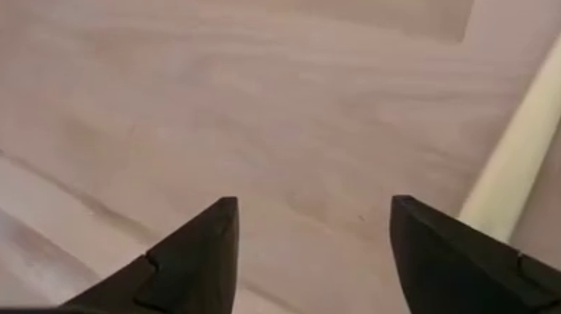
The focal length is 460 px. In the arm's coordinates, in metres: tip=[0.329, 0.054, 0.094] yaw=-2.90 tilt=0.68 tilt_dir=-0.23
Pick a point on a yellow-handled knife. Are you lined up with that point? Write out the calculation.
Yellow-handled knife: at (496, 203)
Where the gripper would land, going straight down: (436, 167)
Gap right in the picture ≈ 0.024 m
Gap up in the picture ≈ -0.012 m
Picture right, in the arm's axes = (cos(yaw), sin(yaw)) = (cos(-2.90), sin(-2.90)) = (-0.971, -0.239)
Picture up, in the arm's axes = (-sin(yaw), cos(yaw)) = (0.239, -0.971)
Move = gap right · picture right + gap up · picture up = 0.024 · (-0.971, -0.239) + (-0.012) · (0.239, -0.971) = (-0.026, 0.006) m
Goal = tip + move = (0.329, 0.054) + (-0.026, 0.006) = (0.303, 0.060) m
Length of the move = √((-0.026)² + 0.006²) = 0.027 m
Lined up (within 0.02 m)? 0.027 ≥ 0.02, so no
